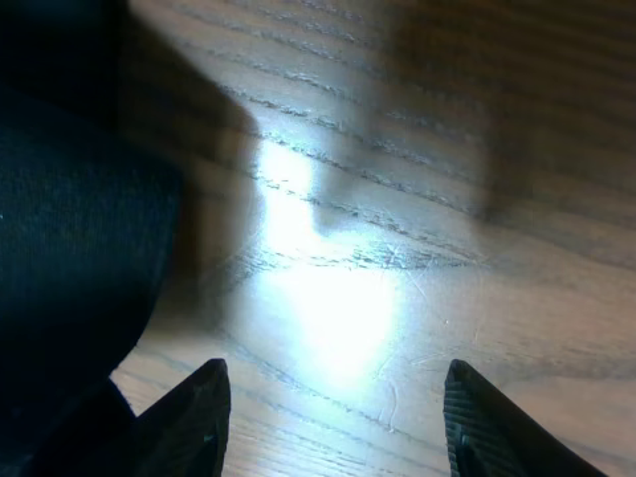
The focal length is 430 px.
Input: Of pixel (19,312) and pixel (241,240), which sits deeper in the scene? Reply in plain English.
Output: Farther: pixel (241,240)
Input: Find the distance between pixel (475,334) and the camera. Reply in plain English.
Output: That's 5.1 inches.
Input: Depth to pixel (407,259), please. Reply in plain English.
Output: 4.9 inches or so.
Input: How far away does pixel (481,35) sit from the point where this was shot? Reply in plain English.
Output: That's 3.7 inches.
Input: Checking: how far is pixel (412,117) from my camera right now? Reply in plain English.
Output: Close to 4.2 inches.
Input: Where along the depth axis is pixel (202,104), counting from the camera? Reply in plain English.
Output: Somewhere near 4.6 inches.
